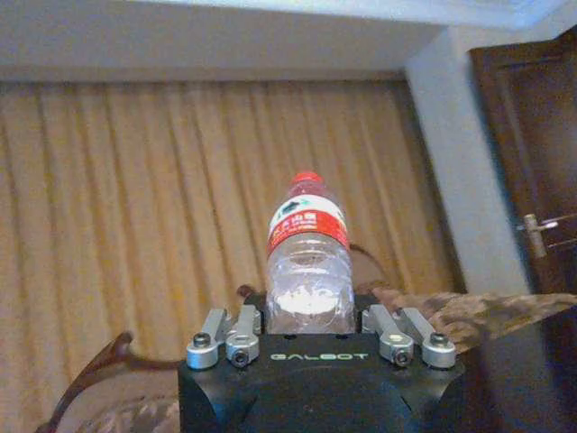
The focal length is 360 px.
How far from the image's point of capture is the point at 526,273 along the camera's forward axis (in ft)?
6.495

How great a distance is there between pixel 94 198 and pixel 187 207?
516mm

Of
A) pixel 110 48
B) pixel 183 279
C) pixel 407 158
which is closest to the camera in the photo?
pixel 110 48

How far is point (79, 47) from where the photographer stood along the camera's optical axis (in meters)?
1.736

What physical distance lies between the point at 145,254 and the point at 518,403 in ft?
6.381

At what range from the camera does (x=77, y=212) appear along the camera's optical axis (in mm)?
1946

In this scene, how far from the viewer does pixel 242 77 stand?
2.380 metres

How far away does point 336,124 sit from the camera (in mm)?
2734

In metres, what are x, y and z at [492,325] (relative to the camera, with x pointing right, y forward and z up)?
(0.676, 1.180, -0.350)

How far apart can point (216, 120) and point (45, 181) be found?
3.433ft

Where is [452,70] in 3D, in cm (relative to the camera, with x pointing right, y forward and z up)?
(101.2, 221.1, 94.0)

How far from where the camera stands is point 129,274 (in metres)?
1.979

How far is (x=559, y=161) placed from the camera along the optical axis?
2.026 metres

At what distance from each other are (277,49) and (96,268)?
162.2cm

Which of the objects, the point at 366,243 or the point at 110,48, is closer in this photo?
the point at 110,48

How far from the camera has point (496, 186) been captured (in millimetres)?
2059

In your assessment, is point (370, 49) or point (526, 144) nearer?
point (526, 144)

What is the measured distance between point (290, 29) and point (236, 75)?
55.9 centimetres

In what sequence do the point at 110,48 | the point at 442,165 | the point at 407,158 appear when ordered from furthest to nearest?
the point at 407,158
the point at 442,165
the point at 110,48

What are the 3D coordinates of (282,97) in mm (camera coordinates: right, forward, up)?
(-59, 2609, 904)

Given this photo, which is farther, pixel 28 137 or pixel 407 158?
pixel 407 158

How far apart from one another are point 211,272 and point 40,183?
104.8cm

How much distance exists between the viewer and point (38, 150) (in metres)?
1.937
